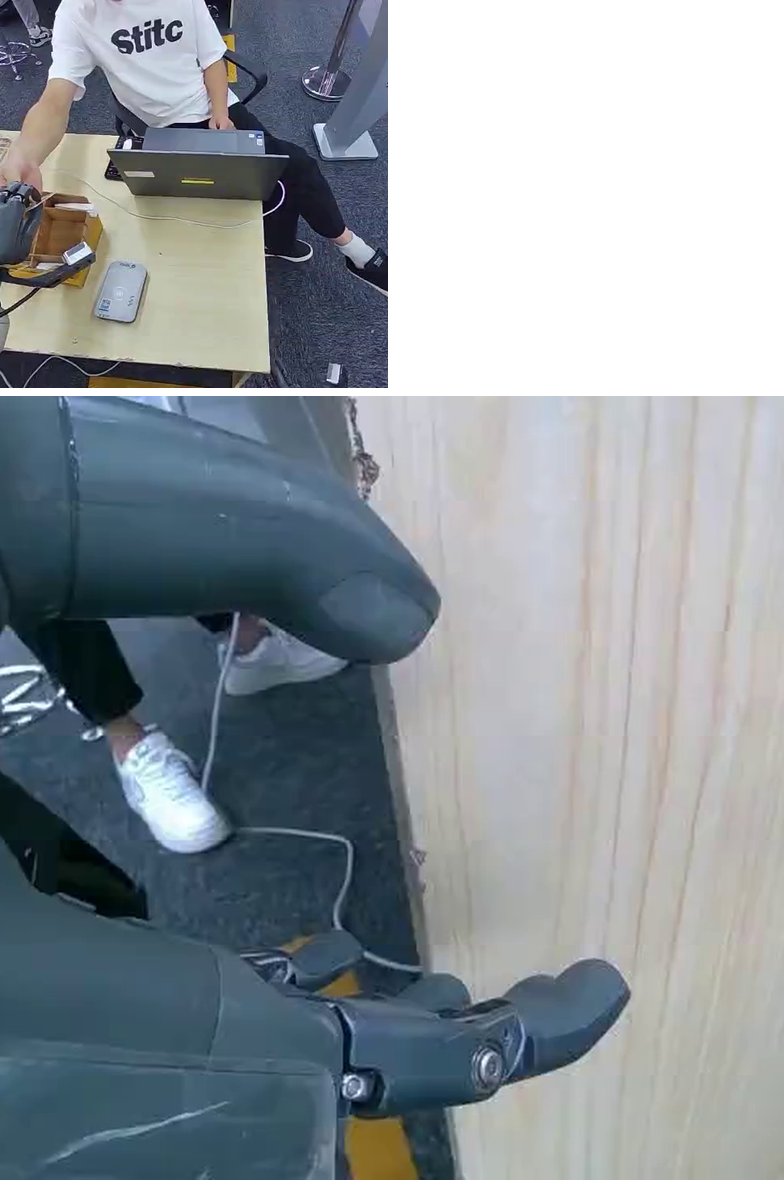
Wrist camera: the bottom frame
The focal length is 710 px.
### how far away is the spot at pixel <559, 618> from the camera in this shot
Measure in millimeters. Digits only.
144

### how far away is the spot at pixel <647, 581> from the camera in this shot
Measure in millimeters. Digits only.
146

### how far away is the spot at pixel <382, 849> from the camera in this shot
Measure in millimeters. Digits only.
949

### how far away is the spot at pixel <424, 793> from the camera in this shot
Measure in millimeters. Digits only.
157

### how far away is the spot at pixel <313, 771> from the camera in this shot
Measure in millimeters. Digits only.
1056

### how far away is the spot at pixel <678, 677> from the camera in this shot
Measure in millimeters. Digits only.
162

